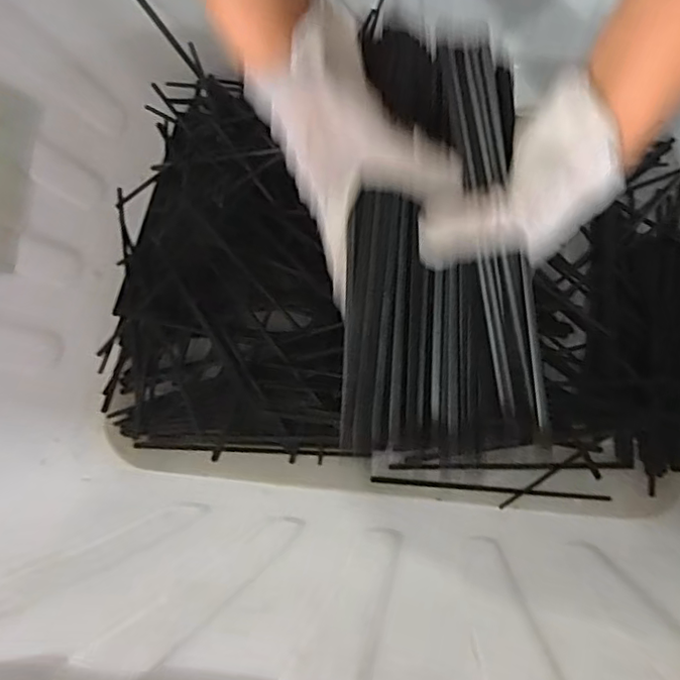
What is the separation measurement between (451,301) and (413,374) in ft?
0.158

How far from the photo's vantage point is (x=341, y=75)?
0.942ft

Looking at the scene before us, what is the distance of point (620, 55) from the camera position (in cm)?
26.5

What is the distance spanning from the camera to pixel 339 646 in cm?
30.0

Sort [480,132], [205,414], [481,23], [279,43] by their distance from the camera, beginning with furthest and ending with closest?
1. [205,414]
2. [481,23]
3. [480,132]
4. [279,43]

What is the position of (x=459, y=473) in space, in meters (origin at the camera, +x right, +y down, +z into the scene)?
(0.125, 0.133, 0.613)

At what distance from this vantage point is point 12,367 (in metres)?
0.549

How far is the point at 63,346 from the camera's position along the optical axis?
1.984ft

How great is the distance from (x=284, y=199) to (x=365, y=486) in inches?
12.04

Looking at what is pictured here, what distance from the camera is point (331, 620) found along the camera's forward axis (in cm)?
33.5

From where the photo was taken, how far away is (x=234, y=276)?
63.4 cm

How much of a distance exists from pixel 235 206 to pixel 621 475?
482 millimetres

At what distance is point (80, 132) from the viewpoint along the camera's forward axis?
0.583 m

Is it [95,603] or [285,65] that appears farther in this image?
[95,603]

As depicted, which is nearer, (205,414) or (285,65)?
(285,65)

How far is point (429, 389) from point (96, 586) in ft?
0.677

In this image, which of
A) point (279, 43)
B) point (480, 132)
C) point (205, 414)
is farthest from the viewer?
point (205, 414)

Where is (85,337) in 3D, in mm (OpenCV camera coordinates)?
(-243, -9, 632)

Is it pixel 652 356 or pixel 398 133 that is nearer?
pixel 398 133

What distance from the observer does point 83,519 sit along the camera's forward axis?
0.601 metres

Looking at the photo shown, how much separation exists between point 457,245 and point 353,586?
0.226 meters

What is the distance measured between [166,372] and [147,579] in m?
0.296

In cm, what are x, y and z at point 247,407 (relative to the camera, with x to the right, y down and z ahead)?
(-8.7, 6.2, 63.4)
